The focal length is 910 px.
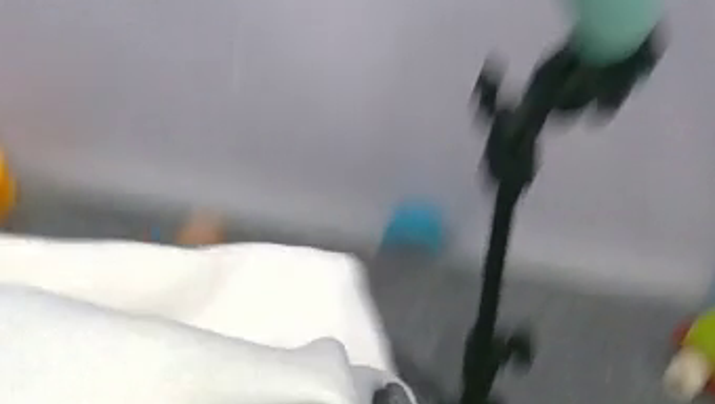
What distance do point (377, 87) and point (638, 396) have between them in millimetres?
286

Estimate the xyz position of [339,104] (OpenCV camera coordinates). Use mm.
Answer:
(-12, -70, 677)

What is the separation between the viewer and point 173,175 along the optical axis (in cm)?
76.9

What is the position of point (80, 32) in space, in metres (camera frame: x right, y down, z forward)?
(-0.204, -0.124, 0.692)

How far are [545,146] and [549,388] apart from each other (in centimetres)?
17.2

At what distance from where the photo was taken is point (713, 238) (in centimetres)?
67.6

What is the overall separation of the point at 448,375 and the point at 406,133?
7.11 inches

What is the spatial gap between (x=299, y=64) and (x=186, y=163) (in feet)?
0.507

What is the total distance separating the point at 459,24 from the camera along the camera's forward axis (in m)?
0.609

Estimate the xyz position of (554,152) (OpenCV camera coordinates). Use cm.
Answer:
(14.2, -3.4, 65.9)

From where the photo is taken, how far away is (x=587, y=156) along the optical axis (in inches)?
25.78

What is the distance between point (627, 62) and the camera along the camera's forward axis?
35.8 centimetres

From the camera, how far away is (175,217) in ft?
2.482

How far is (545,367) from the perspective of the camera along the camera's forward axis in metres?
0.646

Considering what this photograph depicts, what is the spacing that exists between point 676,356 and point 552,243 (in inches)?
5.08

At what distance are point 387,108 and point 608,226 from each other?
0.191 m

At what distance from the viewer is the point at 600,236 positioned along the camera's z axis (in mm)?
703

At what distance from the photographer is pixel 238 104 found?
701mm
